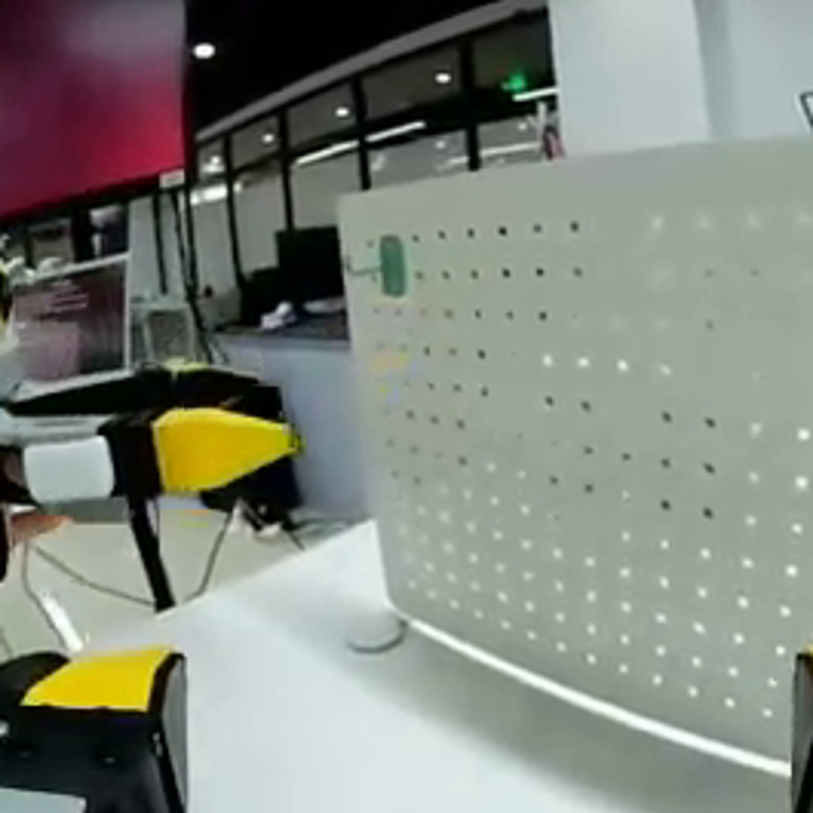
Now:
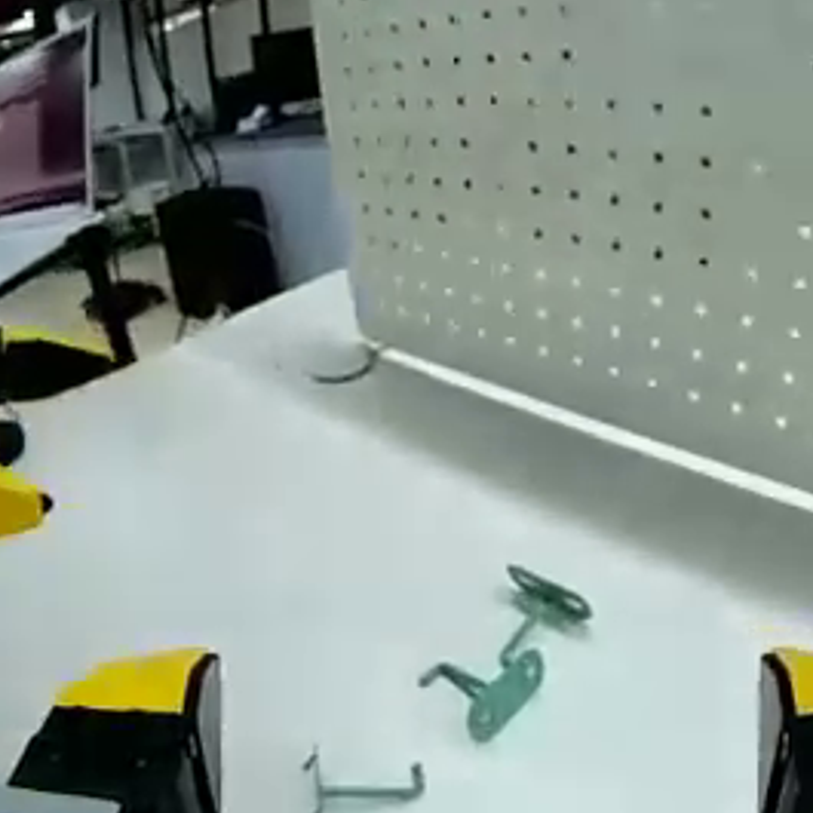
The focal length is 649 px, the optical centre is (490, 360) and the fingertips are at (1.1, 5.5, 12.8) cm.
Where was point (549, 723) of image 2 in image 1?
out of view
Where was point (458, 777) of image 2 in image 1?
out of view
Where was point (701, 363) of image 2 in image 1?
[702, 636]
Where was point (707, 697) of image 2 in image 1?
out of view
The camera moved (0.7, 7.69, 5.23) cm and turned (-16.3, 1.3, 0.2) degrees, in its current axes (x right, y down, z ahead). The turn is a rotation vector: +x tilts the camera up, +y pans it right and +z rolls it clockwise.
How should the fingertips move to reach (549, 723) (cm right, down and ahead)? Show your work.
In image 1: out of view, so can't triangulate
Depth ≈ 22.9 cm
Right of the camera ≈ 2.4 cm
Down from the camera ≈ 14.5 cm
Offset = (right, down, depth) − fingertips = (2.4, 14.5, 22.9) − (1.1, 5.5, 12.8) = (1.3, 9.0, 10.1) cm
Between the fingers? no
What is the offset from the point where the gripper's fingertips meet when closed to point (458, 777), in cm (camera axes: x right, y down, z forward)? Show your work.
In image 1: out of view, so can't triangulate
Depth ≈ 20.9 cm
Right of the camera ≈ -1.2 cm
Down from the camera ≈ 15.8 cm
Offset = (right, down, depth) − fingertips = (-1.2, 15.8, 20.9) − (1.1, 5.5, 12.8) = (-2.3, 10.3, 8.1) cm
Between the fingers? no
